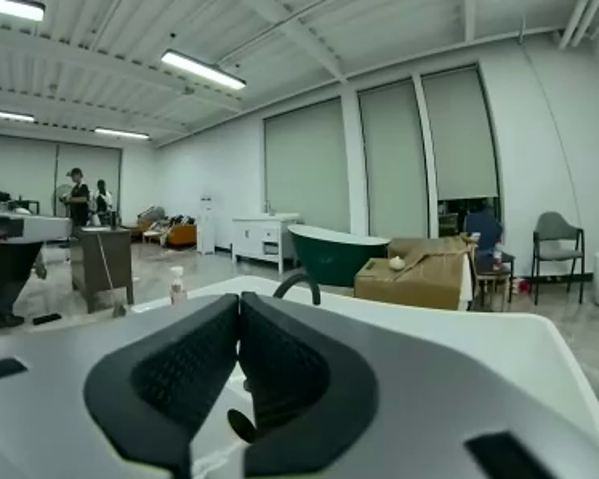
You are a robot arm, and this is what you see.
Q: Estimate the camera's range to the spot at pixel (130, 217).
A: Approximately 4.50 m.
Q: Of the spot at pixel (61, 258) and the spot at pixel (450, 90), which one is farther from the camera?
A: The spot at pixel (61, 258) is farther.
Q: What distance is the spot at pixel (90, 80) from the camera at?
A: 2.27 m.
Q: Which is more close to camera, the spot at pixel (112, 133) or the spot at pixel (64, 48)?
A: I'd say the spot at pixel (64, 48).
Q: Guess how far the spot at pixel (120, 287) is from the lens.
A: It's about 2.00 m away.
